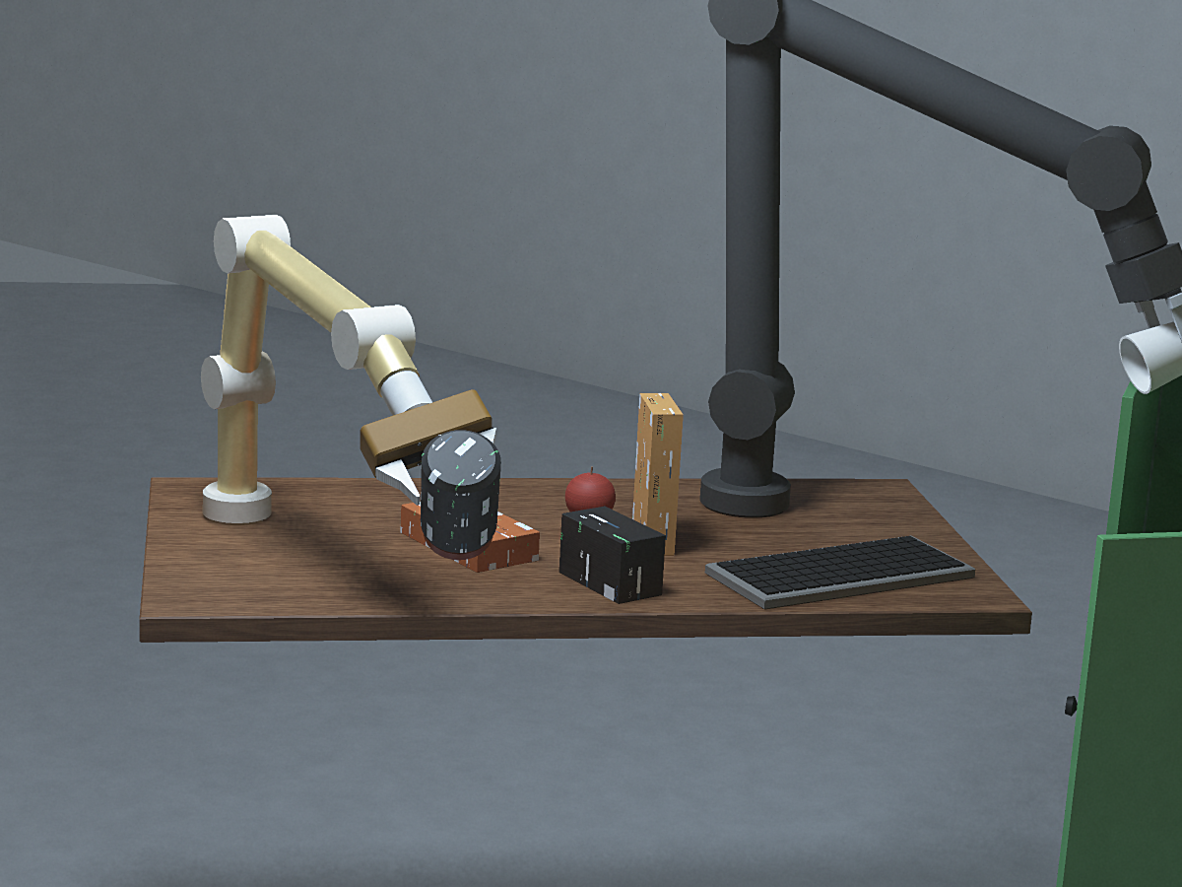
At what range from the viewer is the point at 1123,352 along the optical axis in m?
2.836

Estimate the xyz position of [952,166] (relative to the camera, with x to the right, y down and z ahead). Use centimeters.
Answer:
(85.7, -65.8, 555.6)

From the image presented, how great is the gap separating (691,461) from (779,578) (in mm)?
2971

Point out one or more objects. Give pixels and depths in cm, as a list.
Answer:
- jar (459, 494): 236.2 cm

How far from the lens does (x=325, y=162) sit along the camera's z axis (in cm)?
678.8

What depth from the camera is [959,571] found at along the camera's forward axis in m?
2.801

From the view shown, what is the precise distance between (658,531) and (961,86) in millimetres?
646

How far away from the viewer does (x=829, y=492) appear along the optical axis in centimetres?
312.2

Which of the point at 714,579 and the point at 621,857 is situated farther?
the point at 621,857

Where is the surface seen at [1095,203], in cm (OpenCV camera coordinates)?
(59.7, -28.4, 276.9)

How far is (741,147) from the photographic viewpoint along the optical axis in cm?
289.6

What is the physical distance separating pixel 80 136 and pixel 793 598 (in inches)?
204.73

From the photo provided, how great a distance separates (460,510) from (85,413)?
11.933ft

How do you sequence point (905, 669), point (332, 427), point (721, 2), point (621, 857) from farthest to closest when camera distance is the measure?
point (332, 427)
point (905, 669)
point (621, 857)
point (721, 2)

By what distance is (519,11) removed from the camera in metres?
6.250

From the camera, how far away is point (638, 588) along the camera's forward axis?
267.9cm

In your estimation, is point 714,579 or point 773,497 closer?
point 714,579

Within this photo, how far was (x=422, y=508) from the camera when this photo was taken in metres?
2.430
